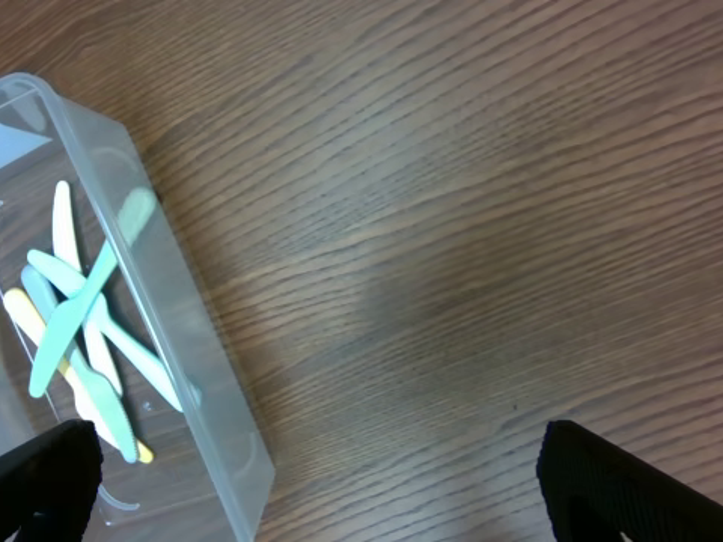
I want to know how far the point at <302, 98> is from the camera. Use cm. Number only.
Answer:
33
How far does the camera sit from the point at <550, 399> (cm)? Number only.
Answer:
35
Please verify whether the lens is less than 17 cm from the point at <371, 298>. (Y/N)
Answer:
N
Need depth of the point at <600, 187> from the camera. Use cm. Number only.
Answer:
33
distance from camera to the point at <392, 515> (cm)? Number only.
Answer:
37
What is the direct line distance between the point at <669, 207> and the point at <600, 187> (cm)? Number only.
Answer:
4
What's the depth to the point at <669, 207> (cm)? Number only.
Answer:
32
